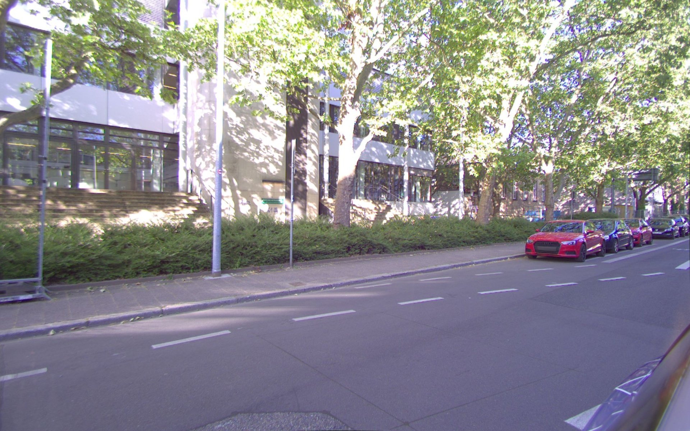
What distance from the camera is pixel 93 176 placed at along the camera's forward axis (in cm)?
1948

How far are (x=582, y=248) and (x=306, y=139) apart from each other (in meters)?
13.4

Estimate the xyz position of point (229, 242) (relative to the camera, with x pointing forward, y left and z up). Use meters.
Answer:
(9.13, 2.85, -0.78)

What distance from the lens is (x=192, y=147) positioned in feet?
55.5

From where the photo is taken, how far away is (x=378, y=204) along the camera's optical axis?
23119 millimetres

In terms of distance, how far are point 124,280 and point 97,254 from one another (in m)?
0.68

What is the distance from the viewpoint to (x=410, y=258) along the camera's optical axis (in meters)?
11.4

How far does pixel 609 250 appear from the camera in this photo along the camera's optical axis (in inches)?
603

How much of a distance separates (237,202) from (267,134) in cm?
367

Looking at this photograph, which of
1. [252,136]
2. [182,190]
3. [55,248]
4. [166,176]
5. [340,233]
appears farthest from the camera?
[166,176]

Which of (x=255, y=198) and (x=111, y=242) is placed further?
(x=255, y=198)

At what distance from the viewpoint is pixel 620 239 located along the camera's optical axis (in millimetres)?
15177

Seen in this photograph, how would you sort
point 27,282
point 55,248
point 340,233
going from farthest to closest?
1. point 340,233
2. point 55,248
3. point 27,282

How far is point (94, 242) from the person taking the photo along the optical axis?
23.9 ft

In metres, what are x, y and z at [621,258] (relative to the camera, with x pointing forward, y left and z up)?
(12.73, -10.05, -1.60)

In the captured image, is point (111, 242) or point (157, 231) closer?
point (111, 242)

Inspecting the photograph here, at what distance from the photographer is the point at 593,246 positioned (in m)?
12.6

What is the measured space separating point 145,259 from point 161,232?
45.8 inches

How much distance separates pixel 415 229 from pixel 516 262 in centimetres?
389

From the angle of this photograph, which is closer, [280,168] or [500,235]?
[500,235]

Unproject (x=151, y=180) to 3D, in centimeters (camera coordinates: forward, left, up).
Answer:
(1993, 1056, 166)

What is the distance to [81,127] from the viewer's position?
68.6 ft

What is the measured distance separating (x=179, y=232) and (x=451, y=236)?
1010cm
